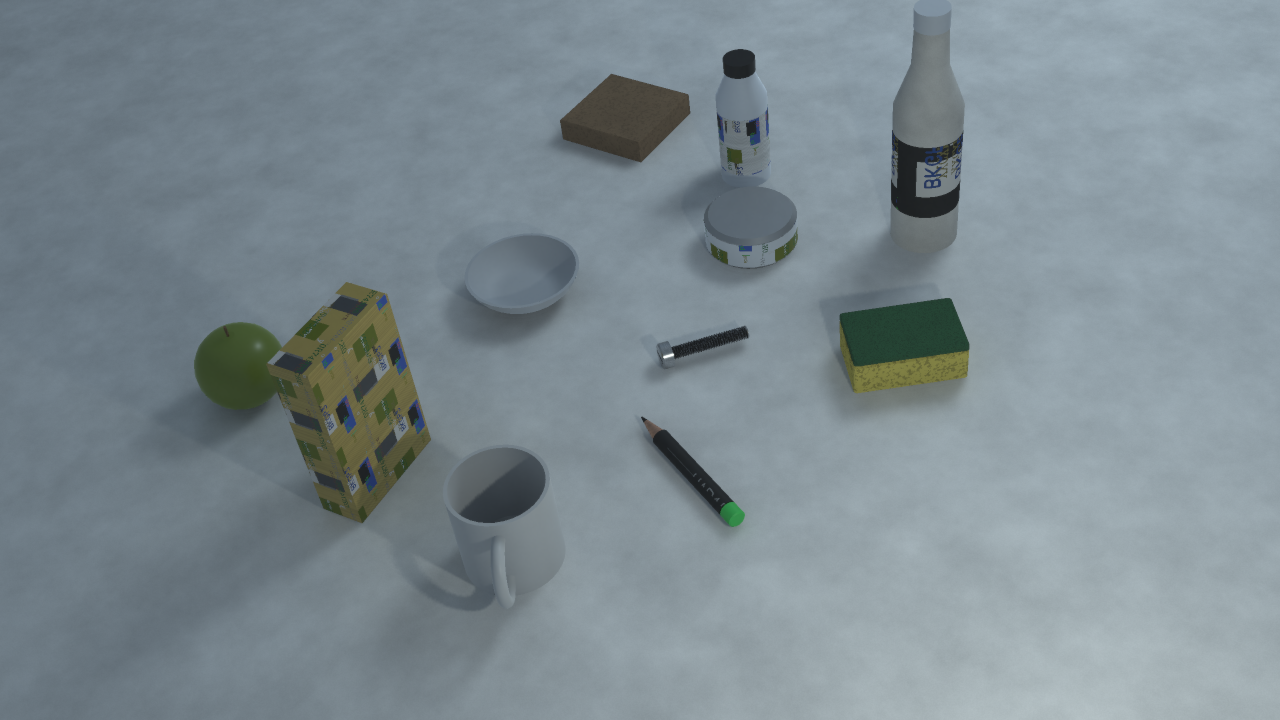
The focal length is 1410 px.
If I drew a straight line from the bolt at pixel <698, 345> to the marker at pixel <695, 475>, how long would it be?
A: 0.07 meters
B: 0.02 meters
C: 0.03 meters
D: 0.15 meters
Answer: D
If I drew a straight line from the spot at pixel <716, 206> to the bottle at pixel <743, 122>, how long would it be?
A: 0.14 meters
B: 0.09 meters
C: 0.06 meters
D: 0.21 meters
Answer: B
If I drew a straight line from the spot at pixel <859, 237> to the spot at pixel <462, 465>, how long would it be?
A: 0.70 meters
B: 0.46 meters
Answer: B
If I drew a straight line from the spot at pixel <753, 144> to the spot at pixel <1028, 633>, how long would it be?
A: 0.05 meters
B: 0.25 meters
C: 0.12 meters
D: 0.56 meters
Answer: D
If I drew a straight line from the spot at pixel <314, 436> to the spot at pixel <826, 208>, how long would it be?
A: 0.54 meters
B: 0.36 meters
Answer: A
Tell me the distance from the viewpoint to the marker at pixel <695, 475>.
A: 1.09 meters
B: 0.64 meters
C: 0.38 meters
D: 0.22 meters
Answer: A
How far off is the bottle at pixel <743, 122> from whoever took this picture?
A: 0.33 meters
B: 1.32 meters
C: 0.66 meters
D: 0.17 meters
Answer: B
